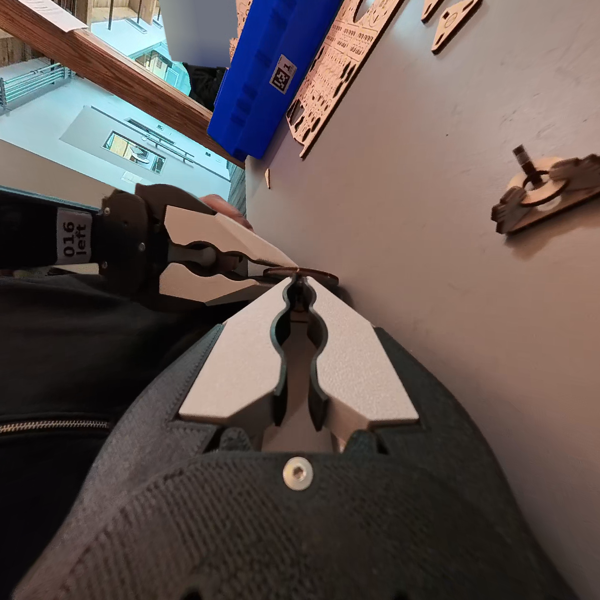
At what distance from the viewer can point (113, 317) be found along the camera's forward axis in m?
0.293

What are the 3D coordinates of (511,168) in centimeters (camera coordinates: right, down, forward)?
(9.1, -5.7, 10.9)

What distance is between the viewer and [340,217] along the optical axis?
20.7 centimetres

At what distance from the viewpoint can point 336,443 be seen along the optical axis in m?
0.145

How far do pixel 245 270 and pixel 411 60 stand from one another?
0.772 ft

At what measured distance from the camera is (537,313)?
0.089 meters

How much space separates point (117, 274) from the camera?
0.193 metres

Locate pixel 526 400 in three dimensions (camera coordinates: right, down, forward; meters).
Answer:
(0.076, 0.034, 0.084)

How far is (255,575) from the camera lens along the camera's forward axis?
3.8cm

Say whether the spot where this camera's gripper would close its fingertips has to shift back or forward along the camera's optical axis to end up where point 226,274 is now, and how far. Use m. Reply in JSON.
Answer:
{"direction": "forward", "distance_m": 0.020}

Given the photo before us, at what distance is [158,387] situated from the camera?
71mm

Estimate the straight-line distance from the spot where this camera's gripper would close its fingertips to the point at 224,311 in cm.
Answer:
21.8

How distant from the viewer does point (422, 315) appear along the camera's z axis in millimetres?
124

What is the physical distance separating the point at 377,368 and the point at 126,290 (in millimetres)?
197

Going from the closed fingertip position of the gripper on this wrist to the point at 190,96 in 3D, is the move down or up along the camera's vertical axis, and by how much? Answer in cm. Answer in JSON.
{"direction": "up", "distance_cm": 139.1}

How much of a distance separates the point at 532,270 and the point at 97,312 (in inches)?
14.86

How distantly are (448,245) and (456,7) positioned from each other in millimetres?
165

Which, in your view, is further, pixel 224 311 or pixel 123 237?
pixel 224 311

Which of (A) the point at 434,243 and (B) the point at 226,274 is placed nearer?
(A) the point at 434,243

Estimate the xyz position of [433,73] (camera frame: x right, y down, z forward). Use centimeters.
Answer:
(8.7, -14.8, 16.4)

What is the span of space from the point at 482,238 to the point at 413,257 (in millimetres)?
32

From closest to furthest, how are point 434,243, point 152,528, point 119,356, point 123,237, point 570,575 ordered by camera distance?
point 152,528 → point 570,575 → point 434,243 → point 123,237 → point 119,356

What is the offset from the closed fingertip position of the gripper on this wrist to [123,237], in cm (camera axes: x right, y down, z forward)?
(-13.1, -3.2, 3.4)

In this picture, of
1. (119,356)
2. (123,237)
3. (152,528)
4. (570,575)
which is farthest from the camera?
(119,356)

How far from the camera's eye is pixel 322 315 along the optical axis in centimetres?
10.1

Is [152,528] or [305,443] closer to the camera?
[152,528]

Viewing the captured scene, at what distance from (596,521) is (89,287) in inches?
16.65
